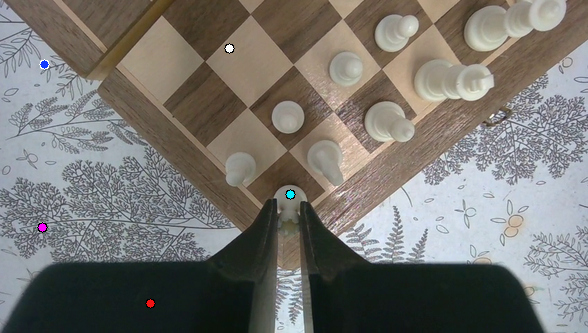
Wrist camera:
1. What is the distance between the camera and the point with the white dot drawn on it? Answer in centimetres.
14.1 cm
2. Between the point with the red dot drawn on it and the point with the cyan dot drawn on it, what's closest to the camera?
the point with the red dot drawn on it
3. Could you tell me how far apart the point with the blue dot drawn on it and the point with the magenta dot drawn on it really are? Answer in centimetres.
10.5 cm
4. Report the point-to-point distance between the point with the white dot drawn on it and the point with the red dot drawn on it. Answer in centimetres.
13.3 cm
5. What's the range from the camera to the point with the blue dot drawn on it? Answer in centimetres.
16.8 cm
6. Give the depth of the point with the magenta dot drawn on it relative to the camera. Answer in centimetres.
19.6 cm
